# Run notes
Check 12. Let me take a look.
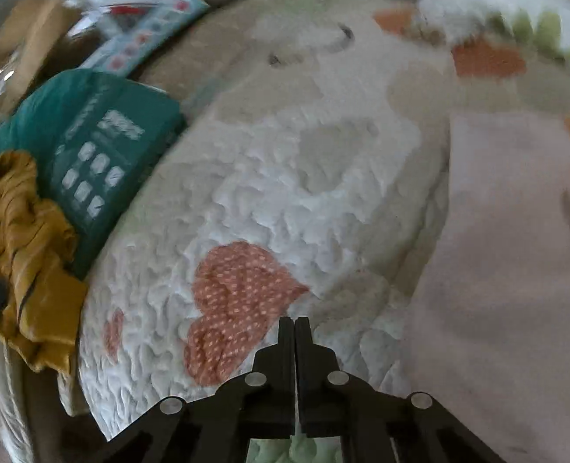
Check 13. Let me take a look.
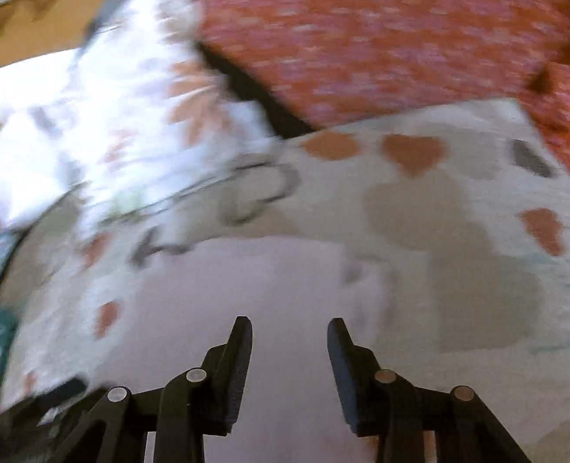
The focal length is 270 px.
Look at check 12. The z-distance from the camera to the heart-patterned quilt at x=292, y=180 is 18.3 cm.
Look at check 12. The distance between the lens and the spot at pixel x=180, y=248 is 19.5 cm.
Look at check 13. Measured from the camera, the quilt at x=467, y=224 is 21.2 cm away.
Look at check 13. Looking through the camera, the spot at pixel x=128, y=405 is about 5.7 cm away.
